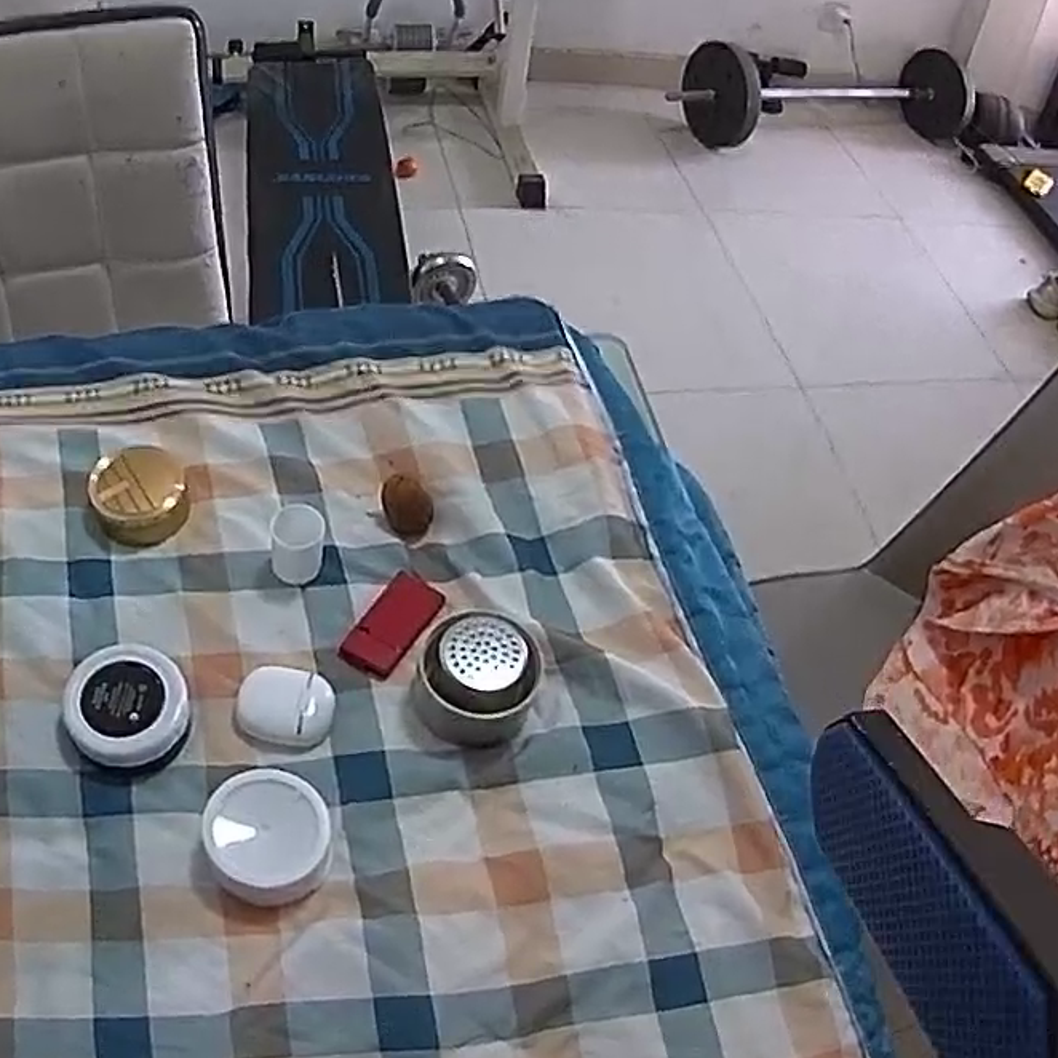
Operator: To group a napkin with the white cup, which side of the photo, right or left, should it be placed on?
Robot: left
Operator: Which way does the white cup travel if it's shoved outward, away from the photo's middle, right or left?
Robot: left
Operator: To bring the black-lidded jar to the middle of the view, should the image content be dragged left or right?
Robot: right
